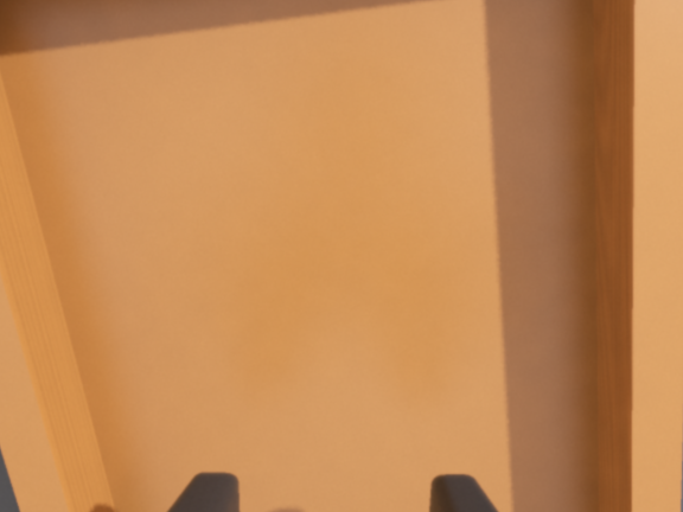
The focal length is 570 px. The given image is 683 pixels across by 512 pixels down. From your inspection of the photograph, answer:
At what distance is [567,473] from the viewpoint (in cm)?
10.4

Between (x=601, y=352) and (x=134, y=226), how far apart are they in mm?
82

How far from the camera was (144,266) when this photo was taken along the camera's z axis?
0.097 m

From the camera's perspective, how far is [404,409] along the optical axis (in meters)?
0.102

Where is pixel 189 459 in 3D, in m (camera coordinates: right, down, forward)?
(-0.028, 0.038, 0.105)

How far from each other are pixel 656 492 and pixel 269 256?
73mm

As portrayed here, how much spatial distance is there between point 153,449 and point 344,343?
0.135 ft

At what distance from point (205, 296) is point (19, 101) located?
4.2 centimetres

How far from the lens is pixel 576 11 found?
8.6 cm

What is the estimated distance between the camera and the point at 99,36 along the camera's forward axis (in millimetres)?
89

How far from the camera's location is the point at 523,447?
0.103 m

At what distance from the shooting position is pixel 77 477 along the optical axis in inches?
3.82

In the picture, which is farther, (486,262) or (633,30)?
(486,262)

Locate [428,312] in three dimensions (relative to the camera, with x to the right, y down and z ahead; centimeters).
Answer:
(1.5, 1.0, 9.8)

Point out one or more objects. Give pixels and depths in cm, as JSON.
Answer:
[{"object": "tray", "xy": [324, 247], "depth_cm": 9.5}]

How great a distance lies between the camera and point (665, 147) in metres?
0.077
